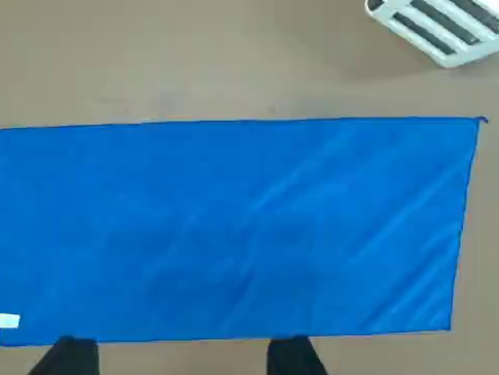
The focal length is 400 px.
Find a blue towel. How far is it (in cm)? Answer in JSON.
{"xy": [177, 230], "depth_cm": 61.4}
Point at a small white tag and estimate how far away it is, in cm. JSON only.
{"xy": [7, 321], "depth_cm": 63.2}
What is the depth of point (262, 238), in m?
0.618
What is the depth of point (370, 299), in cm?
63.6
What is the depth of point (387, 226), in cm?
61.7
